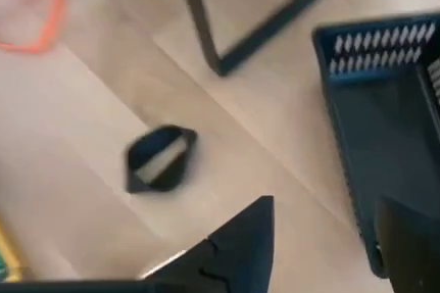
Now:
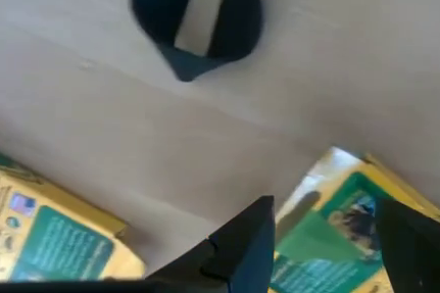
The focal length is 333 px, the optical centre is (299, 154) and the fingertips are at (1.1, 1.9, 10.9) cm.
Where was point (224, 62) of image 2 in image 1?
[154, 190]
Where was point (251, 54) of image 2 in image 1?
[169, 192]
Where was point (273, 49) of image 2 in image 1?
[182, 194]
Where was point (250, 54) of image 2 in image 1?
[169, 192]
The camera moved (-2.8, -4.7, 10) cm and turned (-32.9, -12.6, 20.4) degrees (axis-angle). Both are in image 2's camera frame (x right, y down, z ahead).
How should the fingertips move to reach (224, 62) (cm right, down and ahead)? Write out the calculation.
Same point in image 1: (154, 190)
Lens distortion: small
Without the rotation = (154, 190) rotated by (32.9, 12.6, -20.4) degrees = (215, 33)
Parallax in y = 33 - 62 = -29 px
Pixels from centre = 33 - 154 = -121 px
Depth = (focal length * move down - pixels from centre * move ahead) / parallax = (333 * (-4.7) - (-121) * 10) / (-29) = (-1565.1 - (-1210)) / (-29) = -355.1 / (-29) = 12.2 cm
Right of the camera = (x - centre x) * depth / focal length = (224 - 299) * 12.2 / 333 = -2.7 cm
Down from the camera = (y - centre y) * depth / focal length = (62 - 154) * 12.2 / 333 = -3.4 cm
Offset = (right, down, depth) - fingertips = (-2.7, -3.4, 12.2) - (1.1, 1.9, 10.9) = (-3.8, -5.3, 1.3) cm
Between the fingers? no
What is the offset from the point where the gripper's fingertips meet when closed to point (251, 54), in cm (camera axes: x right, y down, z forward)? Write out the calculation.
Same point in image 1: (169, 192)
Lens distortion: small
Without the rotation = (169, 192) rotated by (32.9, 12.6, -20.4) degrees = (229, 29)
Parallax in y = 29 - 54 = -25 px
Pixels from centre = 29 - 154 = -125 px
Depth = (focal length * move down - pixels from centre * move ahead) / parallax = (333 * (-4.7) - (-125) * 10) / (-25) = (-1565.1 - (-1250)) / (-25) = -315.1 / (-25) = 12.6 cm
Right of the camera = (x - centre x) * depth / focal length = (251 - 299) * 12.6 / 333 = -1.8 cm
Down from the camera = (y - centre y) * depth / focal length = (54 - 154) * 12.6 / 333 = -3.8 cm
Offset = (right, down, depth) - fingertips = (-1.8, -3.8, 12.6) - (1.1, 1.9, 10.9) = (-2.9, -5.7, 1.7) cm
Between the fingers? no
